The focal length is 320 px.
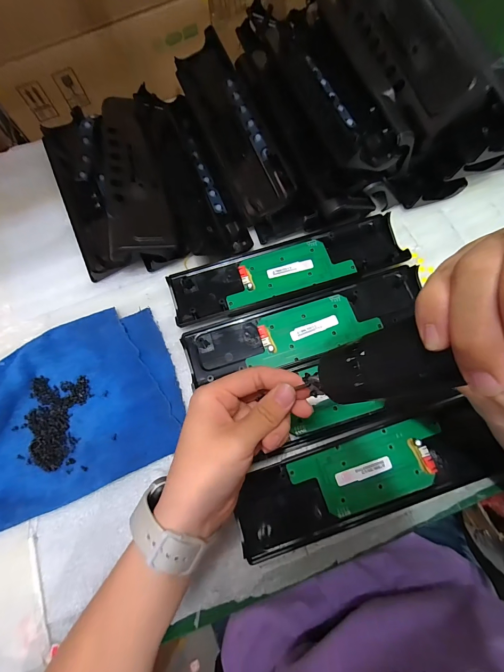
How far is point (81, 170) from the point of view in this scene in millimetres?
391

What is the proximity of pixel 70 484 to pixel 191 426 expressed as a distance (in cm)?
15.9

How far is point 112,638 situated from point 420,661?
0.674 feet

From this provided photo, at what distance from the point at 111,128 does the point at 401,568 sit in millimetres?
600

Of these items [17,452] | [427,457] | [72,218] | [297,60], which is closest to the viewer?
[427,457]

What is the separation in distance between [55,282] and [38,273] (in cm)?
2.3

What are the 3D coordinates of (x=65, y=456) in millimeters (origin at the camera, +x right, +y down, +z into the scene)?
(-174, 112, 296)

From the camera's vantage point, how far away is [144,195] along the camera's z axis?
34.5 centimetres

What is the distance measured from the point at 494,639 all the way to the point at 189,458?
23.5 cm

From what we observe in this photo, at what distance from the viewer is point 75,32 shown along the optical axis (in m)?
0.694

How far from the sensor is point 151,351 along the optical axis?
1.061 feet

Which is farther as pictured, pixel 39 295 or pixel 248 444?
pixel 39 295

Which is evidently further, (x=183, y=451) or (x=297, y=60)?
(x=297, y=60)

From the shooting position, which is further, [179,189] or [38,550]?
[179,189]

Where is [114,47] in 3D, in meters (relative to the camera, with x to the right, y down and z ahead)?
(-0.320, -0.674, 0.743)

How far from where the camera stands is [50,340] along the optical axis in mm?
328

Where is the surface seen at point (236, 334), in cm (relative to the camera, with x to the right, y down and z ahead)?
(-1.6, -0.1, 32.7)

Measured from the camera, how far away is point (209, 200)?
373 millimetres

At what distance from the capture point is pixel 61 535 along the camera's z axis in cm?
28.1

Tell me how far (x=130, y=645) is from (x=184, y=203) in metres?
0.379

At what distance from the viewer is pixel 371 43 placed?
1.168 ft

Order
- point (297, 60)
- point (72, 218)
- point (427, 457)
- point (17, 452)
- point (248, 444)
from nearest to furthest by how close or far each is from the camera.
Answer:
point (248, 444) < point (427, 457) < point (17, 452) < point (297, 60) < point (72, 218)

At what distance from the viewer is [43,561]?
0.902 feet
